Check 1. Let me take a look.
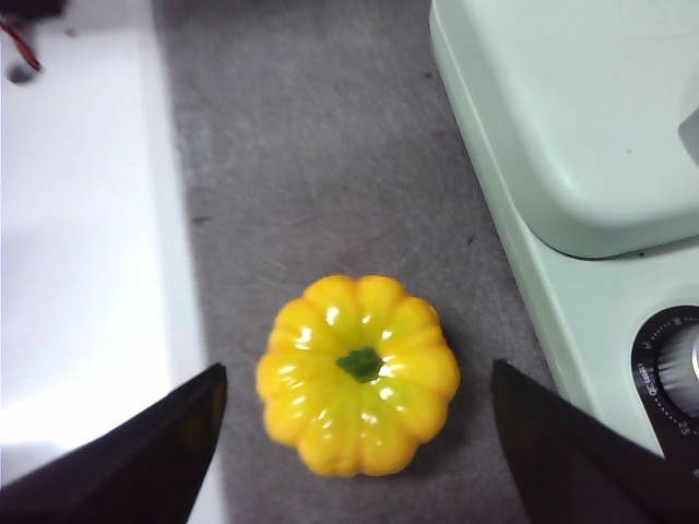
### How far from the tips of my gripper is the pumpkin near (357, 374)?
2.4 inches

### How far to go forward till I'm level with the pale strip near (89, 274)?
5.1 inches

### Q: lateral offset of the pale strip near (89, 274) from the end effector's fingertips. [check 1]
Left 5.4 inches

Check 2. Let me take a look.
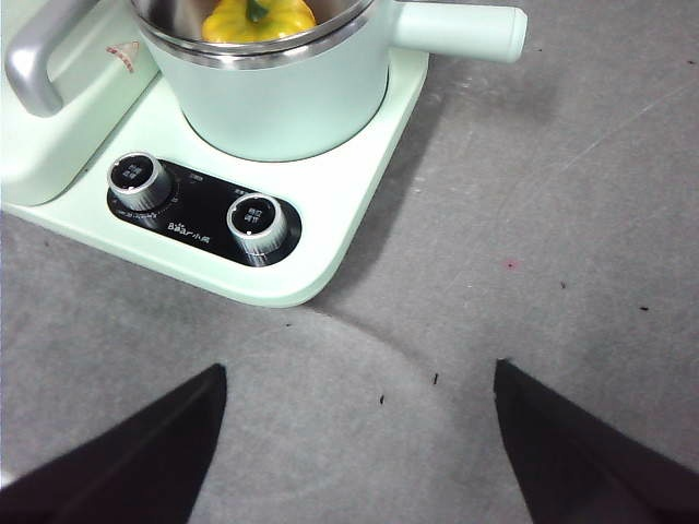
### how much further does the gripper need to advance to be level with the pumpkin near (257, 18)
9.8 inches

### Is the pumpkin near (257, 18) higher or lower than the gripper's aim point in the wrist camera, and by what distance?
Up 4.0 inches

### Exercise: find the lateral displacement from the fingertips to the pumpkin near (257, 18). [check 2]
Left 2.6 inches

